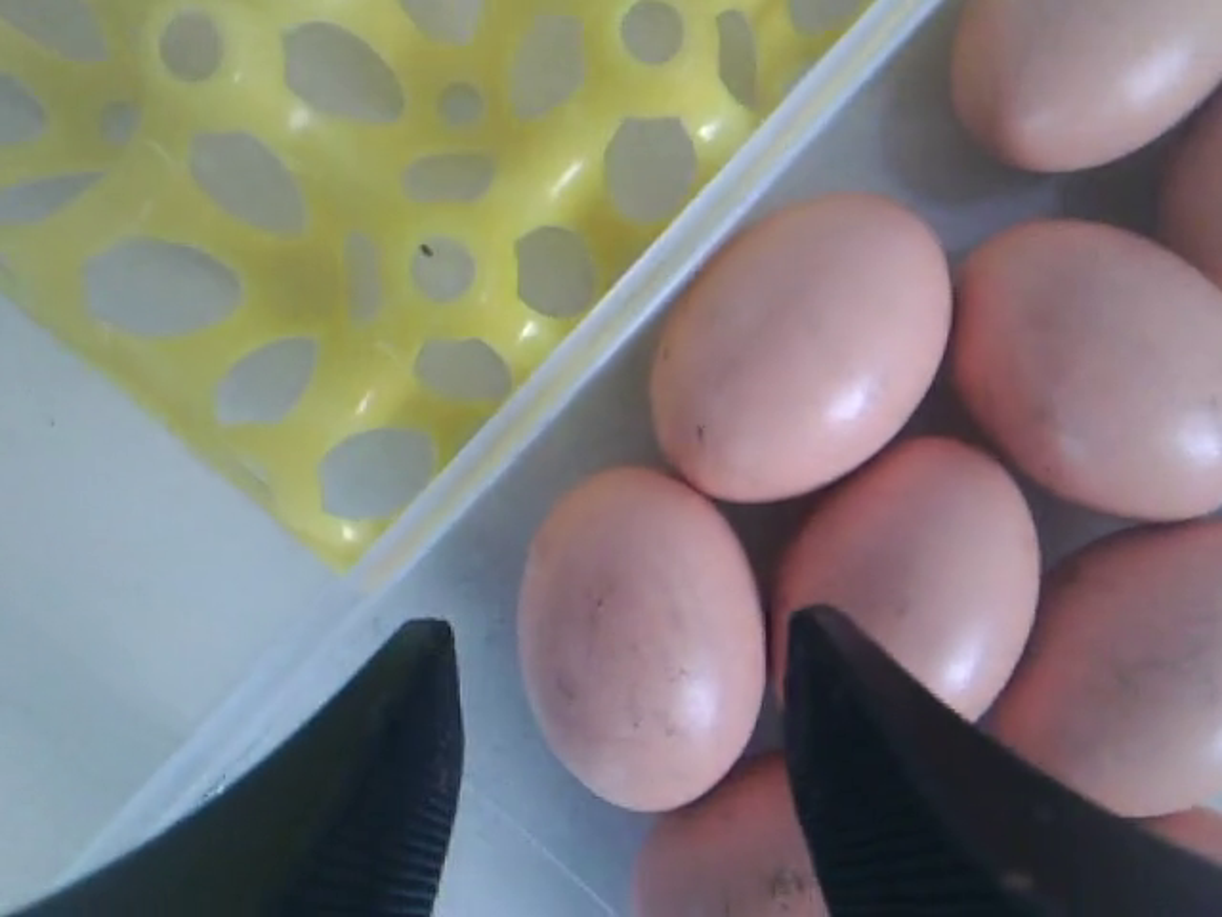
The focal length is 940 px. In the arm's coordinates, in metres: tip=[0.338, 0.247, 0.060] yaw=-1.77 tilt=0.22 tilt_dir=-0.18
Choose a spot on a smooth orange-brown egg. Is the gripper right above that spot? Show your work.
Smooth orange-brown egg: pixel (1110, 705)
Where the gripper would land: (615, 609)
Offset right in the picture: about 0.080 m
Offset up in the picture: about -0.016 m
Picture right, in the arm's axes = (cos(yaw), sin(yaw)) = (cos(-1.77), sin(-1.77)) = (-0.198, -0.980)
Picture up, in the arm's axes = (-sin(yaw), cos(yaw)) = (0.980, -0.198)
Move = offset right * picture right + offset up * picture up = 0.080 * (-0.198, -0.980) + (-0.016) * (0.980, -0.198) = (-0.032, -0.075) m
Goal = tip + move = (0.338, 0.247) + (-0.032, -0.075) = (0.306, 0.172) m
Length of the move = sqrt((-0.032)^2 + (-0.075)^2) = 0.082 m
Lined up (within 0.02 m)? 0.082 >= 0.02, so no
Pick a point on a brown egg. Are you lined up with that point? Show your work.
Brown egg: pixel (923, 549)
Where the gripper would land: (615, 609)
Offset right in the picture: about 0.049 m
Offset up in the picture: about 0.009 m
Picture right, in the arm's axes = (cos(yaw), sin(yaw)) = (cos(-1.77), sin(-1.77)) = (-0.198, -0.980)
Picture up, in the arm's axes = (-sin(yaw), cos(yaw)) = (0.980, -0.198)
Move = offset right * picture right + offset up * picture up = 0.049 * (-0.198, -0.980) + 0.009 * (0.980, -0.198) = (-0.001, -0.050) m
Goal = tip + move = (0.338, 0.247) + (-0.001, -0.050) = (0.337, 0.197) m
Length of the move = sqrt((-0.001)^2 + (-0.050)^2) = 0.050 m
Lined up (within 0.02 m)? 0.050 >= 0.02, so no
